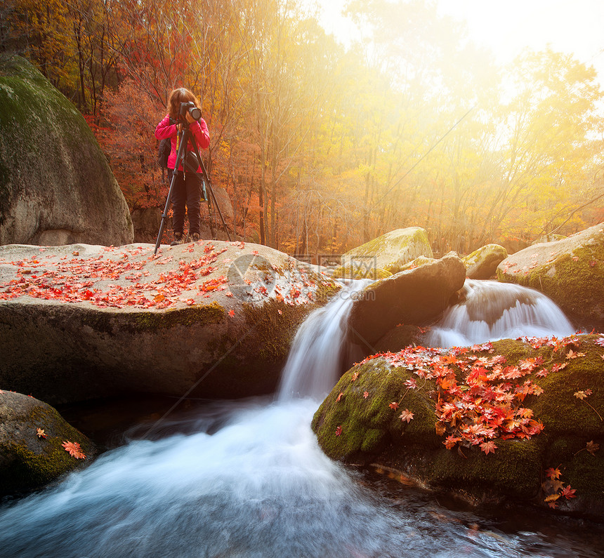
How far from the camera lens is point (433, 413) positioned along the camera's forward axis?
2.87 meters

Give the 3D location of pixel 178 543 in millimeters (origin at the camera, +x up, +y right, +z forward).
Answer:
(-2023, -947, 2418)

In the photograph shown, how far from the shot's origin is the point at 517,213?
19094 mm

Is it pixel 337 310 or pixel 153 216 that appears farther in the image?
pixel 153 216

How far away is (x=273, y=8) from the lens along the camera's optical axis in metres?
10.7

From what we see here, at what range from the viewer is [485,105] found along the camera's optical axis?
54.2 ft

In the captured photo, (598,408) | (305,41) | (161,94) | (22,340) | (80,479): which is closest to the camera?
(598,408)

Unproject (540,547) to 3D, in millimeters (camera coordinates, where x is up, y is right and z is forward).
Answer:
(-1784, 1585, 2104)

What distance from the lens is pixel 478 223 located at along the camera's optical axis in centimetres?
1931

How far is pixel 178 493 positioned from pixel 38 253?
6.75 metres

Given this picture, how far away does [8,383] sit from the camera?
4.32m

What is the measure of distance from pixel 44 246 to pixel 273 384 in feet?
22.0

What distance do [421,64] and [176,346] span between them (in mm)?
18528

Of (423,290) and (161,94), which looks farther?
(161,94)

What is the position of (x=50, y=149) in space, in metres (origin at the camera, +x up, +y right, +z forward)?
(3.62, -7.04, 8.87)

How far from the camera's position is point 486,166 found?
717 inches

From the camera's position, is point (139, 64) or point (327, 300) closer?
point (327, 300)

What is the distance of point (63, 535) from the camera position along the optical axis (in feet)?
8.33

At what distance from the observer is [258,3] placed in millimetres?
10266

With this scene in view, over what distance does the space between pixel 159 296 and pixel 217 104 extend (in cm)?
907

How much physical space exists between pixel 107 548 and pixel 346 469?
2046mm

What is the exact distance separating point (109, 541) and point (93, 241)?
30.8 feet

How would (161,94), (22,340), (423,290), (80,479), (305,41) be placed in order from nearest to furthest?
(80,479) < (22,340) < (423,290) < (161,94) < (305,41)
